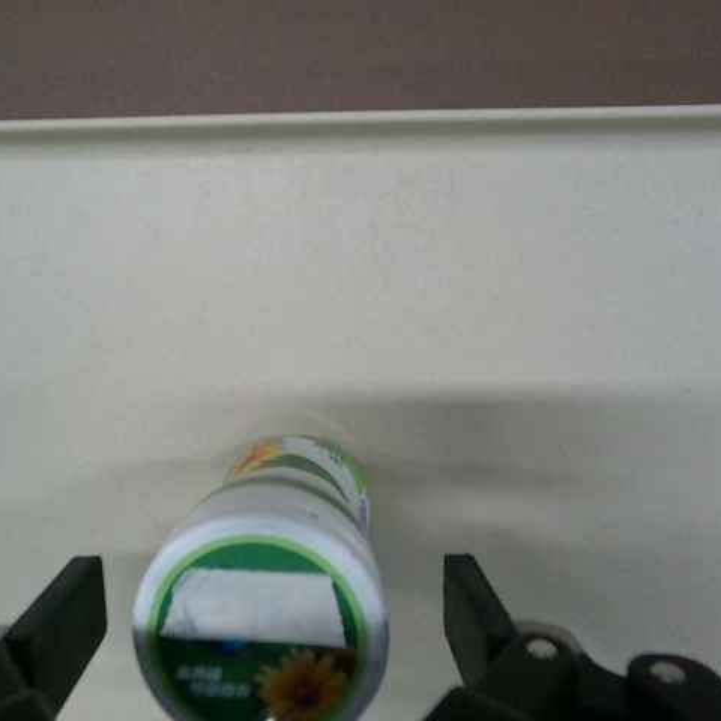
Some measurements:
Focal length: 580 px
remaining stroke from the fingertips to the tray at (524, 308):
5cm
the tray at (524, 308) side relative to gripper (left/right):
right
